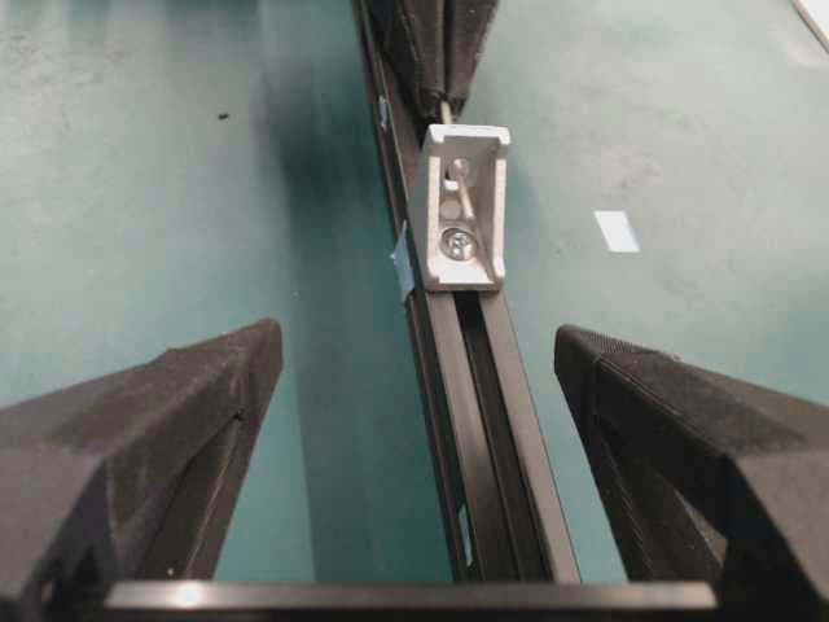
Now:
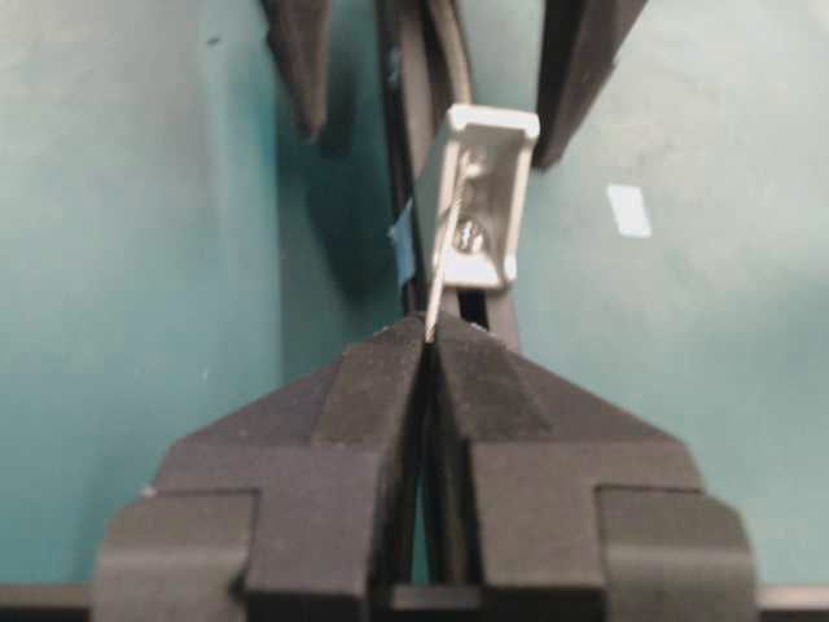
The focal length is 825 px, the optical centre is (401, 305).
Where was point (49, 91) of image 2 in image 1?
[80, 168]
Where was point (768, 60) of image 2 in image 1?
[737, 91]
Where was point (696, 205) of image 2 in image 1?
[680, 221]
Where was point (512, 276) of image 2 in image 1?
[501, 274]
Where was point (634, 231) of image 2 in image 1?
[623, 248]
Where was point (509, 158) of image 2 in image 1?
[489, 169]
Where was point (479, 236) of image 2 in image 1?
[469, 244]
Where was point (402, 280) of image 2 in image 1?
[404, 296]
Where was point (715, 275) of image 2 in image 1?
[705, 281]
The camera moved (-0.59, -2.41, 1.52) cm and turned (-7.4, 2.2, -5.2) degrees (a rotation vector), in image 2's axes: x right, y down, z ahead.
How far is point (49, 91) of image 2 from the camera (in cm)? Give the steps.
Match in image 1: (80, 168)
Lens distortion: small
With the camera's turn undone = (80, 168) rotated by (7.4, -2.2, 5.2) degrees = (51, 21)
Parallax in y = 21 - 91 = -70 px
Pixels from centre = 21 - 305 = -284 px
Depth = (focal length × move down - pixels from centre × move ahead) / parallax = (825 × (-2.41) - (-284) × 1.52) / (-70) = (-1988.25 - (-431.68)) / (-70) = -1556.57 / (-70) = 22.2 cm
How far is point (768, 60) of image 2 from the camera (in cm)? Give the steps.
Match in image 1: (737, 91)
Lens distortion: small
With the camera's turn undone = (737, 91) rotated by (7.4, -2.2, 5.2) degrees = (737, 9)
Parallax in y = 9 - 60 = -51 px
Pixels from centre = 9 - 305 = -296 px
Depth = (focal length × move down - pixels from centre × move ahead) / parallax = (825 × (-2.41) - (-296) × 1.52) / (-51) = (-1988.25 - (-449.92)) / (-51) = -1538.33 / (-51) = 30.2 cm
